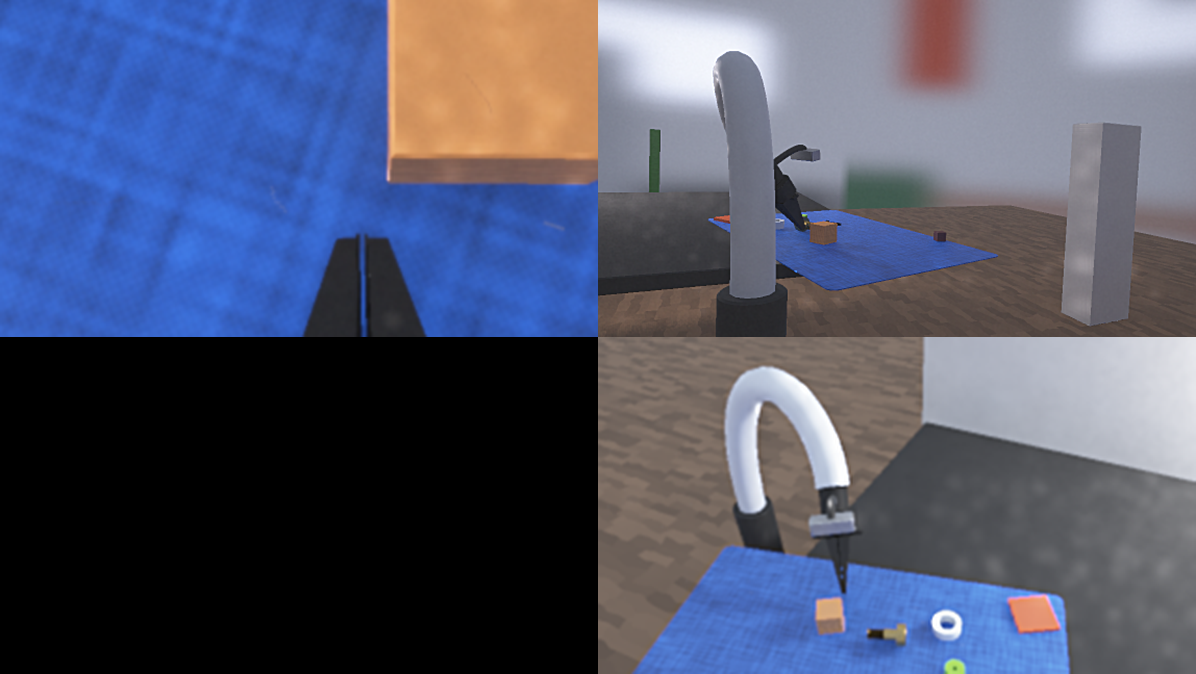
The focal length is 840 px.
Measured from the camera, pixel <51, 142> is 19.2 cm away.
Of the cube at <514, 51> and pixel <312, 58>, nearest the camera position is the cube at <514, 51>.
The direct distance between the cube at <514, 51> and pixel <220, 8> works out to 7.7 cm.
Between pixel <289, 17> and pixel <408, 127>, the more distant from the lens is pixel <289, 17>.
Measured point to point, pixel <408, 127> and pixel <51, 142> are 8.9 cm apart.
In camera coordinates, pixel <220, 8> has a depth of 19.2 cm.
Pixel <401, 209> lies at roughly 18.3 cm from the camera.
